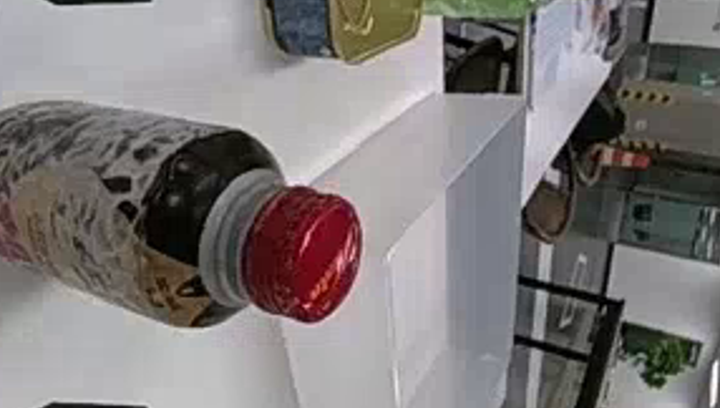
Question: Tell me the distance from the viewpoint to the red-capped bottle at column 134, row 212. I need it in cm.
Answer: Around 15 centimeters.

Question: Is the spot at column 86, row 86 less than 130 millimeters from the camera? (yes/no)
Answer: No.

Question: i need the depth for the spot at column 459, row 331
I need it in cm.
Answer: Around 65 centimeters.

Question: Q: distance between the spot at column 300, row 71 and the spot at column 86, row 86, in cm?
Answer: Around 14 centimeters.

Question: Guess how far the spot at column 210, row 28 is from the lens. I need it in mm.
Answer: Around 276 millimeters.

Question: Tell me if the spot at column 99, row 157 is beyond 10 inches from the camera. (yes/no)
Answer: No.

